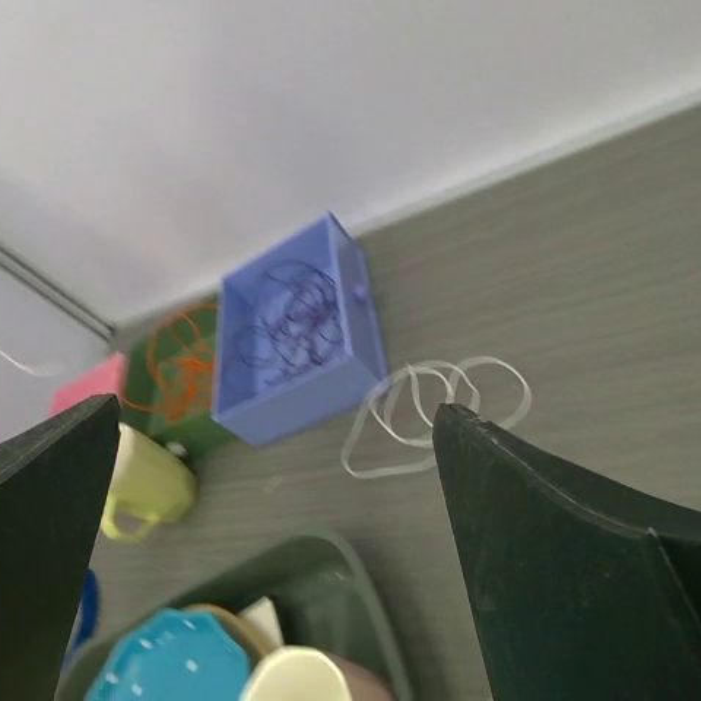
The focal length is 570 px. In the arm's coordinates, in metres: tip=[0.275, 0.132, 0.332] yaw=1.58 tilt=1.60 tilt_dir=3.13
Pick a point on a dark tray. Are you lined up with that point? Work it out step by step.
Dark tray: pixel (313, 576)
Spot straight below the gripper: (598, 669)
Gap right in the picture ≈ -0.194 m
Gap up in the picture ≈ 0.095 m
Picture right, in the arm's axes = (cos(yaw), sin(yaw)) = (cos(1.58), sin(1.58)) = (-0.009, 1.000)
Picture up, in the arm's axes = (-sin(yaw), cos(yaw)) = (-1.000, -0.009)
Move = gap right × picture right + gap up × picture up = -0.194 × (-0.009, 1.000) + 0.095 × (-1.000, -0.009) = (-0.093, -0.195) m
Goal = tip + move = (0.275, 0.132) + (-0.093, -0.195) = (0.182, -0.063) m
Length of the move = √((-0.093)² + (-0.195)²) = 0.216 m
Lined up (within 0.02 m)? 0.216 ≥ 0.02, so no
